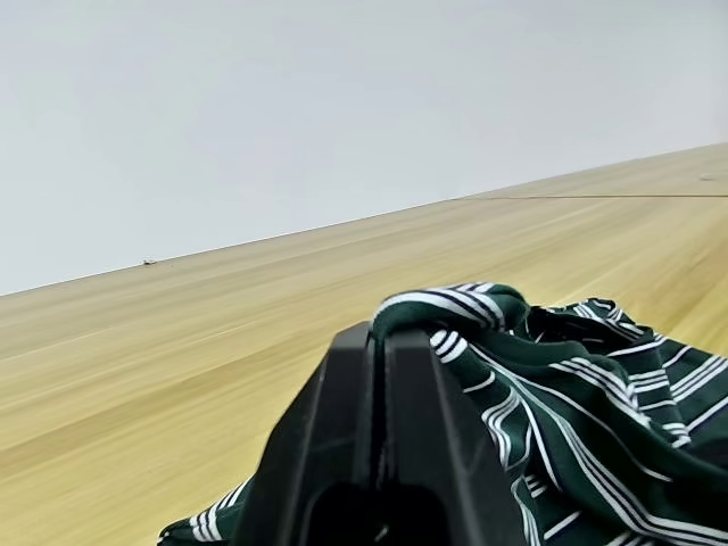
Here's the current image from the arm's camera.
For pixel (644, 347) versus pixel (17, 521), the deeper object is pixel (644, 347).
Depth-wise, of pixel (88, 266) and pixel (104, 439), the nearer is pixel (104, 439).
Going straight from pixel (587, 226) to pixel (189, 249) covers 726 millimeters.
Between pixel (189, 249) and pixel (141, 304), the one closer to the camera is pixel (141, 304).
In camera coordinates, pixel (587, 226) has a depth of 566 millimeters.
